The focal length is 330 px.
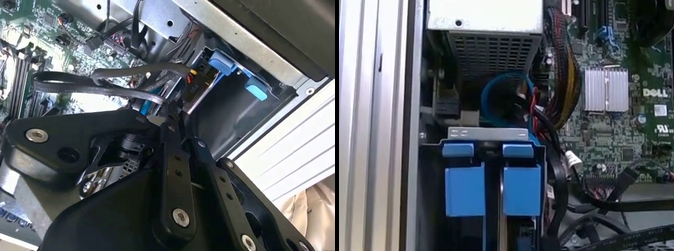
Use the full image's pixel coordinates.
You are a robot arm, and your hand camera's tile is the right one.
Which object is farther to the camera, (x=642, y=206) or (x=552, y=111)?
(x=642, y=206)

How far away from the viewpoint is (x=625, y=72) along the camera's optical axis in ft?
1.063

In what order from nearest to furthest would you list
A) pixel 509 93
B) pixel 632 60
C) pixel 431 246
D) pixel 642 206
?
pixel 431 246 < pixel 509 93 < pixel 642 206 < pixel 632 60

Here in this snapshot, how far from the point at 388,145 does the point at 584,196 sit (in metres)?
0.202

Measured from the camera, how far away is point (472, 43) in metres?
0.191

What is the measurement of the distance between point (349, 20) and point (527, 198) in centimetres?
28.8

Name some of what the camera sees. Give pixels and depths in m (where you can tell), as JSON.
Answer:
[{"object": "seated disk", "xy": [521, 189], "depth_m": 0.174}, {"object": "black wire", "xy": [657, 232]}]

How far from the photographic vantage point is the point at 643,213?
0.324 meters

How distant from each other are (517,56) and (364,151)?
20.2 cm

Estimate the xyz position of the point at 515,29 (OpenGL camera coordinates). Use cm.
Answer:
(0.5, 5.1, -17.7)

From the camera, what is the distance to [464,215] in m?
0.170

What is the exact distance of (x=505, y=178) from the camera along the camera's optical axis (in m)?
0.174

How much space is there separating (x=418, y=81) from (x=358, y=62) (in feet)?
0.683

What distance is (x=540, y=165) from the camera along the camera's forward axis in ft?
0.588

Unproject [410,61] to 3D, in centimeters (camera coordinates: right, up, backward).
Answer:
(-4.9, 3.2, -16.9)

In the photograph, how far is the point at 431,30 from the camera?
0.176m

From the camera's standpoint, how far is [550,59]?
0.313 m
